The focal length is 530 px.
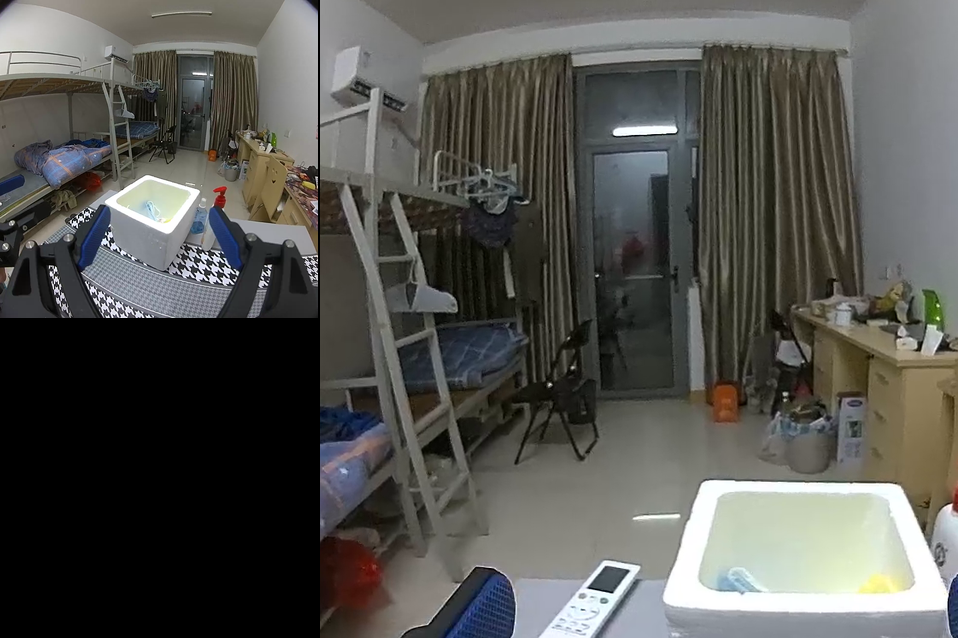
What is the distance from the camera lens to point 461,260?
387.8cm

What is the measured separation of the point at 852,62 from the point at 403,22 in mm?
3445

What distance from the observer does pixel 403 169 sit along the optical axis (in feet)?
12.135

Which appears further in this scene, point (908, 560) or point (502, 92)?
point (502, 92)

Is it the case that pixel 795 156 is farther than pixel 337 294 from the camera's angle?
Yes

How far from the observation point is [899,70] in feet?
9.000

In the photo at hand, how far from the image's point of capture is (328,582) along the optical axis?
138.1cm

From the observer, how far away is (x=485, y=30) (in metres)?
3.743

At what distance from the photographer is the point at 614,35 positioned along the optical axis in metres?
3.704

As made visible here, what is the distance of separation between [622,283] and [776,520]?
3.682 meters

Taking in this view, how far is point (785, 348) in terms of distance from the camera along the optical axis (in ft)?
10.466

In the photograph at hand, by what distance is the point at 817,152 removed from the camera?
3659mm

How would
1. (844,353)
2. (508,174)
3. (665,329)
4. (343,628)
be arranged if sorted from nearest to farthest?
(343,628)
(844,353)
(508,174)
(665,329)

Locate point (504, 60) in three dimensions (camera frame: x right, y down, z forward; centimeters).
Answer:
(-113.2, -208.0, 376.3)

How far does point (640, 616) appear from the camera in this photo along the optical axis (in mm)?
475

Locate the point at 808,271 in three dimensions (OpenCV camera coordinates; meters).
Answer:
(1.227, -0.369, 3.737)

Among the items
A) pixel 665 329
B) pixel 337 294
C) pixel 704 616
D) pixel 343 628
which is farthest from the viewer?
pixel 665 329

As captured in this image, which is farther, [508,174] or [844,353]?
[508,174]

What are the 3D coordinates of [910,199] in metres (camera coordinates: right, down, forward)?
(1.557, -0.770, 2.773)

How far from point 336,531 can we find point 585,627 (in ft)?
6.105

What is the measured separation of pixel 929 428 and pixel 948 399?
16.14 inches

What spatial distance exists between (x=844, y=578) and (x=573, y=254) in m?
3.641

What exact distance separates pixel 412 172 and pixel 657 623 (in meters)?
4.122
